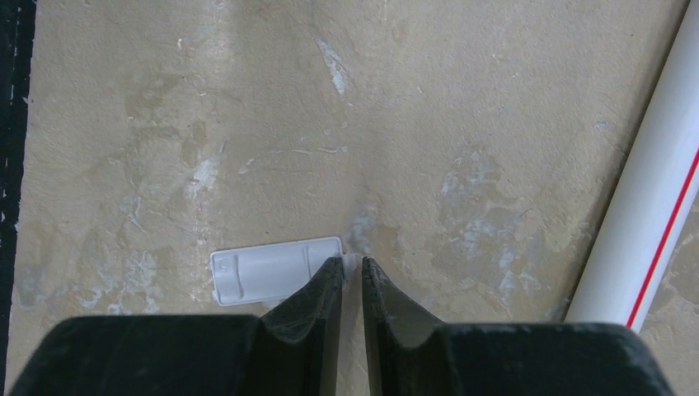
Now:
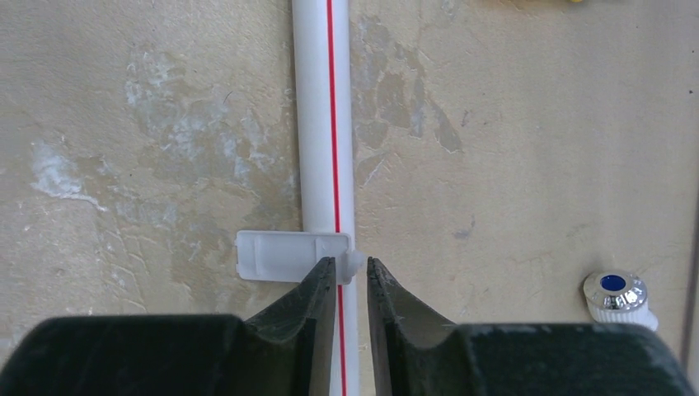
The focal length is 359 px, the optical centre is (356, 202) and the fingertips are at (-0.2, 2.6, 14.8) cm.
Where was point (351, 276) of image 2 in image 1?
out of view
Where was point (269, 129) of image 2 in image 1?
[550, 255]
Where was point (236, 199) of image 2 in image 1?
[489, 310]
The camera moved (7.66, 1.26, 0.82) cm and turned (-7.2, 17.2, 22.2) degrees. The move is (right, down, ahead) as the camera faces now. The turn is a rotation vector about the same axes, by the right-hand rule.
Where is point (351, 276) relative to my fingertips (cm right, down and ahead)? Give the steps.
Same point in image 1: out of view, so can't triangulate
Estimated depth ~ 16.8 cm
Right of the camera = (x - centre x) * depth / focal length = (351 - 356) * 16.8 / 359 = -0.2 cm
Down from the camera = (y - centre y) * depth / focal length = (276 - 202) * 16.8 / 359 = 3.5 cm
From the fingertips = (right, down, depth) - fingertips = (-0.2, 3.5, 16.8) - (-0.2, 2.6, 14.8) = (0.0, 0.9, 2.0) cm
Is that point where the fingertips would close? no
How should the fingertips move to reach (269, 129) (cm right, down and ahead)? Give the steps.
Same point in image 1: (550, 255)
Lens distortion: small
With the camera's turn undone = (550, 255) rotated by (7.2, -17.2, -22.2) degrees = (426, 158)
Parallax in x = 426 - 269 = 157 px
Pixels from centre = 426 - 356 = 70 px
Depth = (focal length * move right - pixels from centre * move ahead) / parallax = (359 * 7.66 - 70 * 0.82) / 157 = (2749.94 - 57.4) / 157 = 2692.54 / 157 = 17.1 cm
Right of the camera = (x - centre x) * depth / focal length = (269 - 356) * 17.1 / 359 = -4.1 cm
Down from the camera = (y - centre y) * depth / focal length = (129 - 202) * 17.1 / 359 = -3.5 cm
From the fingertips = (right, down, depth) - fingertips = (-4.1, -3.5, 17.1) - (-0.2, 2.6, 14.8) = (-3.9, -6.1, 2.3) cm
Is that point where the fingertips would close? no
